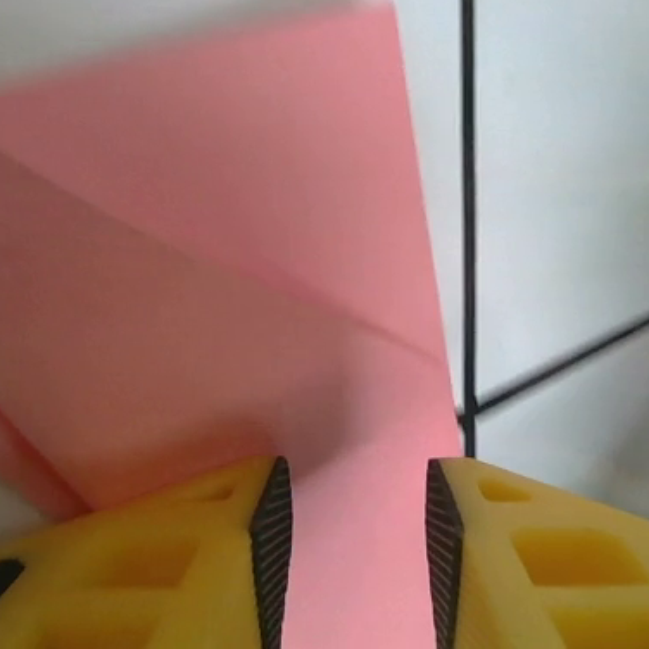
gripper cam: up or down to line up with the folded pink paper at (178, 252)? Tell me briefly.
Direction: up.
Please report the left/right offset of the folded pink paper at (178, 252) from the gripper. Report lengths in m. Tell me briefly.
Should be 0.02 meters left.
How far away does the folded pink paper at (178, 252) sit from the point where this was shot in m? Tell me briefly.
Estimated at 0.08 meters.
